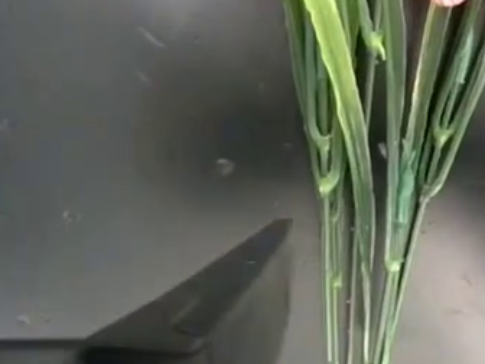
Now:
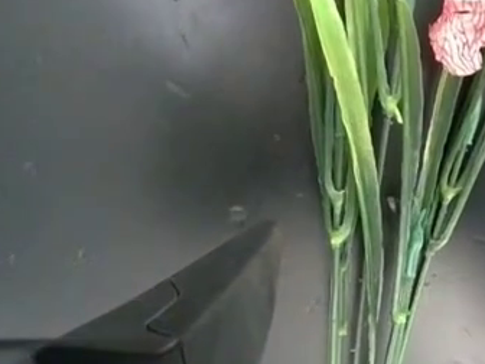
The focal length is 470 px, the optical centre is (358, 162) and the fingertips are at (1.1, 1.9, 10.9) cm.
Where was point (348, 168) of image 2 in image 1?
[333, 111]
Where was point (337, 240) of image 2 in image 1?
[325, 188]
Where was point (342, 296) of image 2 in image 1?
[335, 247]
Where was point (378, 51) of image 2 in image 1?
out of view
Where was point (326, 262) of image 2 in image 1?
[316, 211]
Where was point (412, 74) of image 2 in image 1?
[393, 4]
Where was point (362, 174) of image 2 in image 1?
[347, 117]
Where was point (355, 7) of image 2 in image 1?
out of view
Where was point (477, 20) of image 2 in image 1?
out of view
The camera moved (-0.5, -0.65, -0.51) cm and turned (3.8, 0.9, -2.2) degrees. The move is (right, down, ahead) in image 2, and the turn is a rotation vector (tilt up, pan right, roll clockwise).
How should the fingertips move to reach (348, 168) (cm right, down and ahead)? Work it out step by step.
In image 1: (333, 111)
Lens distortion: small
With the camera's turn undone = (333, 111) rotated by (-3.8, -0.9, 2.2) degrees = (327, 141)
Shift in y = 141 - 168 = -27 px
Pixels from centre = 141 - 162 = -21 px
Depth = (focal length * move down - pixels from centre * move ahead) / shift = (470 * (-0.65) - (-21) * (-0.51)) / (-27) = (-305.5 - 10.71) / (-27) = -316.21 / (-27) = 11.7 cm
Right of the camera = (x - centre x) * depth / focal length = (348 - 358) * 11.7 / 470 = -0.2 cm
Down from the camera = (y - centre y) * depth / focal length = (168 - 162) * 11.7 / 470 = 0.1 cm
Offset = (right, down, depth) - fingertips = (-0.2, 0.1, 11.7) - (1.1, 1.9, 10.9) = (-1.3, -1.8, 0.8) cm
Would closing now pinch that exact spot? maybe
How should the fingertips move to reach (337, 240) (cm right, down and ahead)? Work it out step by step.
In image 1: (325, 188)
Lens distortion: small
With the camera's turn undone = (325, 188) rotated by (-3.8, -0.9, 2.2) degrees = (316, 218)
Shift in y = 218 - 240 = -22 px
Pixels from centre = 218 - 162 = 56 px
Depth = (focal length * move down - pixels from centre * move ahead) / shift = (470 * (-0.65) - 56 * (-0.51)) / (-22) = (-305.5 - (-28.56)) / (-22) = -276.94 / (-22) = 12.6 cm
Right of the camera = (x - centre x) * depth / focal length = (337 - 358) * 12.6 / 470 = -0.6 cm
Down from the camera = (y - centre y) * depth / focal length = (240 - 162) * 12.6 / 470 = 2.1 cm
Offset = (right, down, depth) - fingertips = (-0.6, 2.1, 12.6) - (1.1, 1.9, 10.9) = (-1.7, 0.2, 1.7) cm
Would closing now pinch that exact spot? maybe
